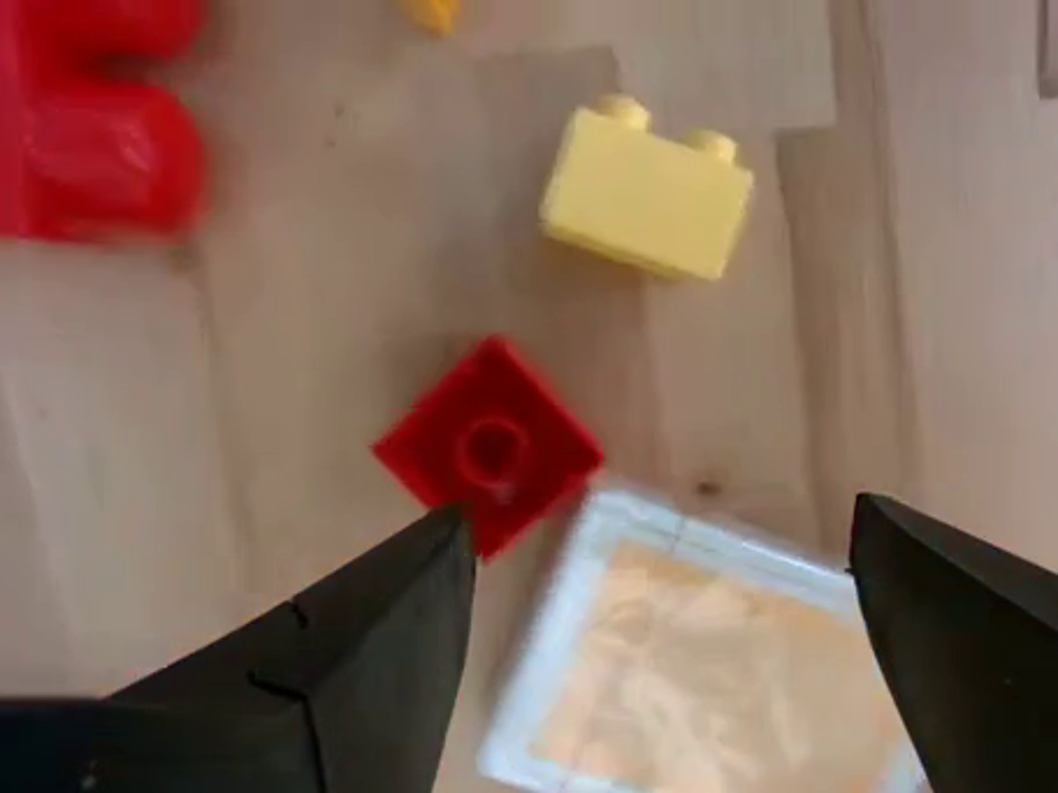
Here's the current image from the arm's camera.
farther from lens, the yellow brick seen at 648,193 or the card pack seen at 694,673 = the card pack
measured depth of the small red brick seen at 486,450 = 143 mm
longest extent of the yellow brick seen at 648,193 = 33 mm
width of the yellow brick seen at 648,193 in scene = 22 mm
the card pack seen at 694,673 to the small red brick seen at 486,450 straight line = 63 mm
